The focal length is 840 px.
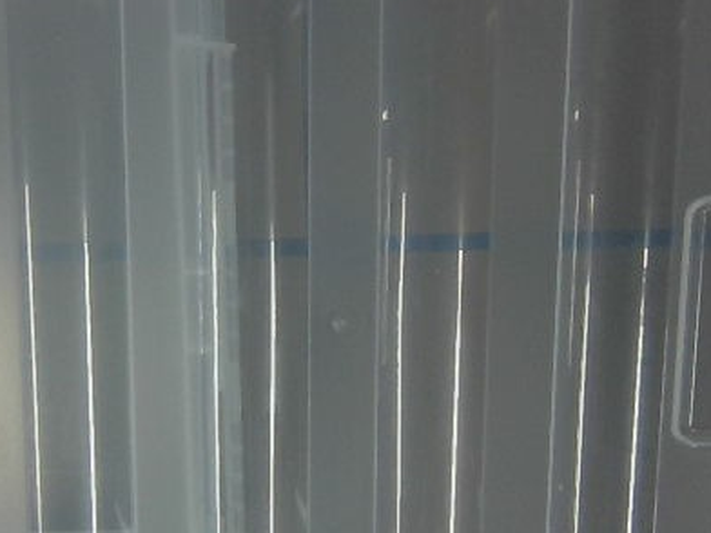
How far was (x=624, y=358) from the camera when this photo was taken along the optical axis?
48.8cm

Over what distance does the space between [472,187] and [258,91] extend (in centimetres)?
12.8

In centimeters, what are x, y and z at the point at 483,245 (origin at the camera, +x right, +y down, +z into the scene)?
(7.1, -1.1, 47.4)

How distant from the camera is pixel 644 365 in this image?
49.0cm

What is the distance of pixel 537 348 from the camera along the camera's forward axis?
1.586ft

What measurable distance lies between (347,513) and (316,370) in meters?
0.087

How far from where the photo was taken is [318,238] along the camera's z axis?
46.5cm

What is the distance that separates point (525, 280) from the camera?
47.8 centimetres

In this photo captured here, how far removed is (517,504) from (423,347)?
111 mm

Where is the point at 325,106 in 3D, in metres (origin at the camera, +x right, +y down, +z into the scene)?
(-0.016, -0.086, 0.457)

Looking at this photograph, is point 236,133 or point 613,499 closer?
point 236,133

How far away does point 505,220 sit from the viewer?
1.551 ft

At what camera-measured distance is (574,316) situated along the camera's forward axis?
0.483 m

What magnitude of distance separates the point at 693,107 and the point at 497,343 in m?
0.167

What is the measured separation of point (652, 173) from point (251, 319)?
23.7cm

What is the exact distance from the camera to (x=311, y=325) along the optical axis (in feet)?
1.542

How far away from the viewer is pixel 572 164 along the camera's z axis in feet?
1.550

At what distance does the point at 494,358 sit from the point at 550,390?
3.8 cm

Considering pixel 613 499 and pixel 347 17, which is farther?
pixel 613 499

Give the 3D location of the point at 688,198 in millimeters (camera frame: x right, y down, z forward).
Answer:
(185, -38, 480)

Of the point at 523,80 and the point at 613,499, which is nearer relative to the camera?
the point at 523,80
